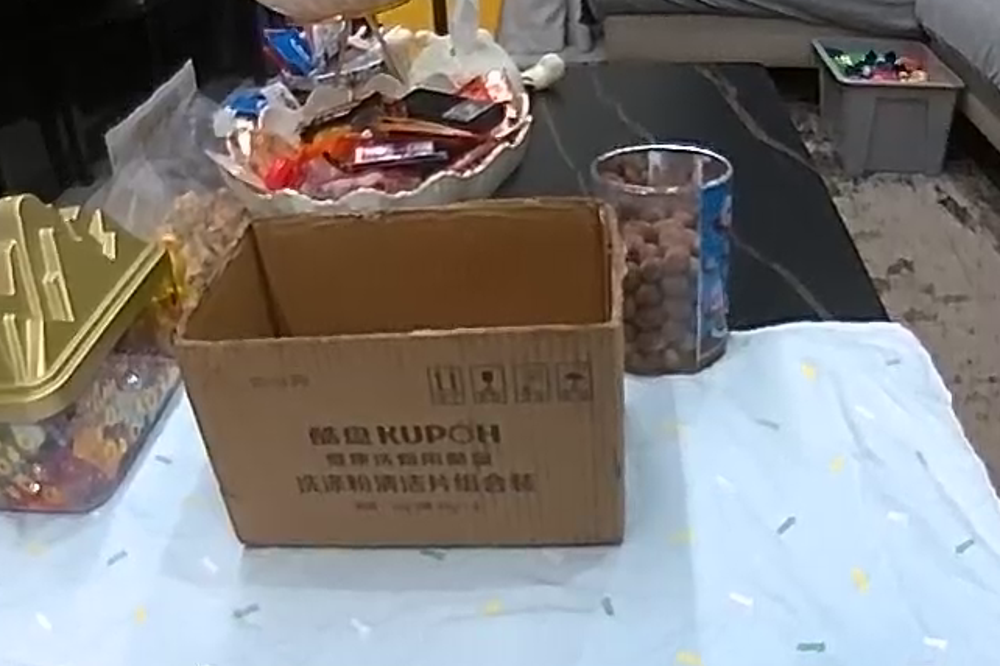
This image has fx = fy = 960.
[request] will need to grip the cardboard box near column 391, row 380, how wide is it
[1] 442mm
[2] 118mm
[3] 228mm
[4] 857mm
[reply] [3] 228mm
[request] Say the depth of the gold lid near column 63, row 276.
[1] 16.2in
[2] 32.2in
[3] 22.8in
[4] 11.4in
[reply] [3] 22.8in
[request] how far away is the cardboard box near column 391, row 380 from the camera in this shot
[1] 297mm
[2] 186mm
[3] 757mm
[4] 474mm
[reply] [4] 474mm
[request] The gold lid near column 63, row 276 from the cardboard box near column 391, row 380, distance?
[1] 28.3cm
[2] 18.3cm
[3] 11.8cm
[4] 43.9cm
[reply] [1] 28.3cm
